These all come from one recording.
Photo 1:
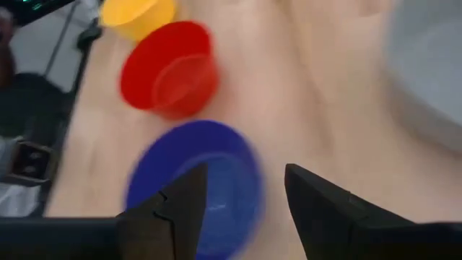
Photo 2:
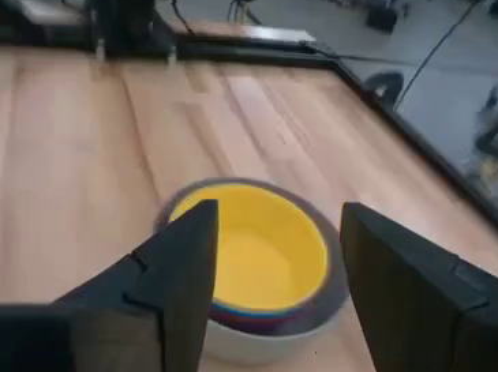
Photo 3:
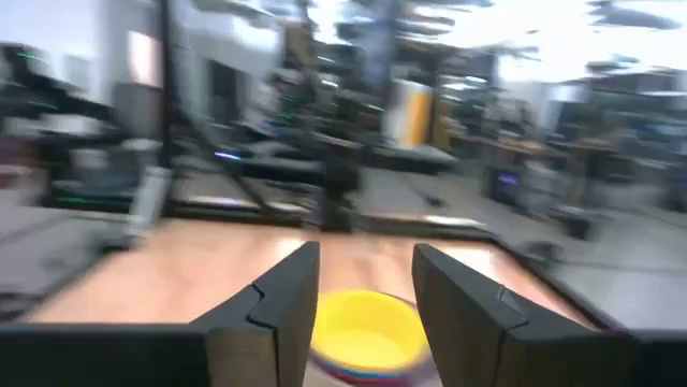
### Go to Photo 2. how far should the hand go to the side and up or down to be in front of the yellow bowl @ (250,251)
0.009 m left and 0.150 m down.

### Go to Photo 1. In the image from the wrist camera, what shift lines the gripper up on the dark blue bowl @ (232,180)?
0.008 m left and 0.061 m down.

